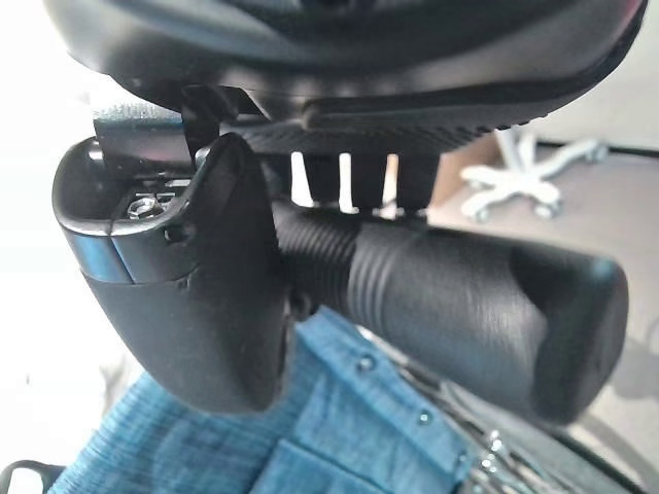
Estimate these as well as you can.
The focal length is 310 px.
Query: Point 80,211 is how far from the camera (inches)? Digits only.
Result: 2.4
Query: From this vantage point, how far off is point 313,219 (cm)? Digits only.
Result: 10.3
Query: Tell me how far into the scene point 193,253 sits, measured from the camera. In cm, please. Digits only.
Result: 6.0
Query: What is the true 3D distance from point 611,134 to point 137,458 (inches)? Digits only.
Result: 50.8
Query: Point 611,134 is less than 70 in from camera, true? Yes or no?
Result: yes
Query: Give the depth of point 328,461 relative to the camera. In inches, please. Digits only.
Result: 7.8
